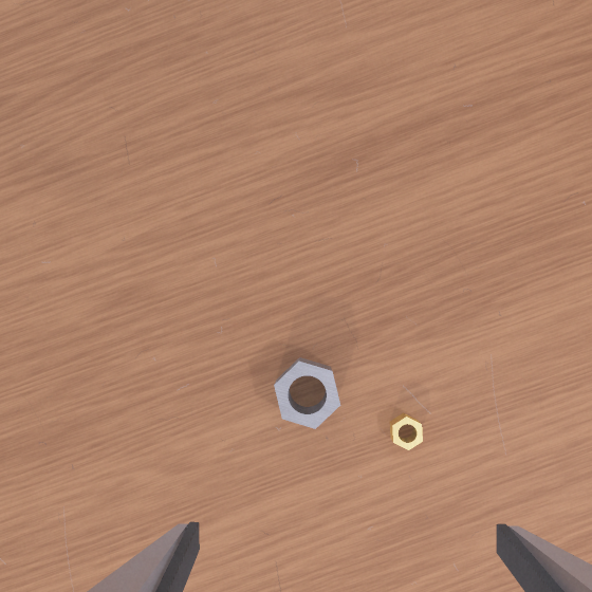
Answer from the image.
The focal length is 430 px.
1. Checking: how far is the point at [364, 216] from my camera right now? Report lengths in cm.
24.8 centimeters
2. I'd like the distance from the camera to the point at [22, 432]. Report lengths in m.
0.252 meters
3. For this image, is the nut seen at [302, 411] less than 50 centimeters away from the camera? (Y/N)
Y
